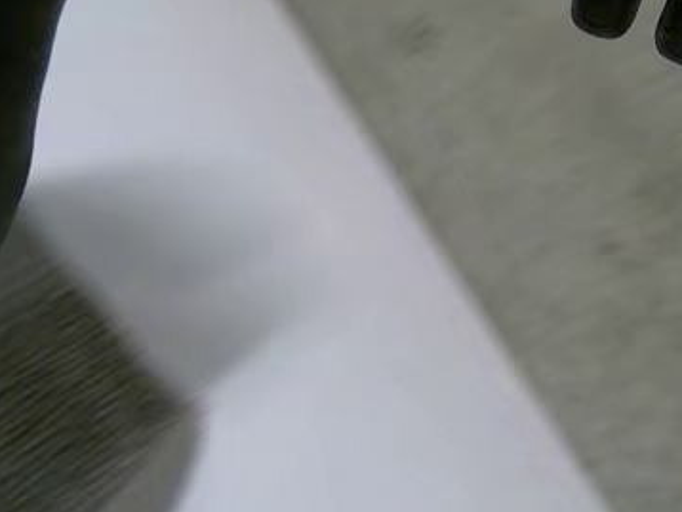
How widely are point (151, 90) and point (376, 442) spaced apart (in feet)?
0.60

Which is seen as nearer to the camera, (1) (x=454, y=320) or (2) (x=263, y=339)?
(2) (x=263, y=339)

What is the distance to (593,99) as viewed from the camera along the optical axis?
0.50 m

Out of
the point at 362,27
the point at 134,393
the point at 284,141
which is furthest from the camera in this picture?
the point at 362,27

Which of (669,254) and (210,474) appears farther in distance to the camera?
(669,254)

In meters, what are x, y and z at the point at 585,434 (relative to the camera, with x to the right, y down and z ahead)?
(0.184, 0.134, 0.558)

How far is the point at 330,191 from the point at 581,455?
292 millimetres

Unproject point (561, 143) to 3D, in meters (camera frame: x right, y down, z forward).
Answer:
(0.154, -0.079, 0.514)

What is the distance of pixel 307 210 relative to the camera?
0.40m

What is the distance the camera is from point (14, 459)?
0.19 meters

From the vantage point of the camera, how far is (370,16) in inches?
21.15

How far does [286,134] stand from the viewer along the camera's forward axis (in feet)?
1.42

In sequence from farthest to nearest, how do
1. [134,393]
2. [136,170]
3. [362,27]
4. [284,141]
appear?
[362,27], [284,141], [136,170], [134,393]

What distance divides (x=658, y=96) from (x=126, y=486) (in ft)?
1.38

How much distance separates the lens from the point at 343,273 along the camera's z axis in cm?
39.9

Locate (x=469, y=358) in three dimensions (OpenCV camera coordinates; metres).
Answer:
(0.084, 0.066, 0.487)

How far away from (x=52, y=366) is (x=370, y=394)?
0.561 ft

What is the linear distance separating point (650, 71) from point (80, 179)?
0.38 meters

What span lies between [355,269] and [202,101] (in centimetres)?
12.1

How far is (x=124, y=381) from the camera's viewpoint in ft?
0.76

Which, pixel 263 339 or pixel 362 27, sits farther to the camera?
pixel 362 27

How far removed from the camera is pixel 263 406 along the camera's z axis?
28.1 centimetres

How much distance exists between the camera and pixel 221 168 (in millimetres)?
349
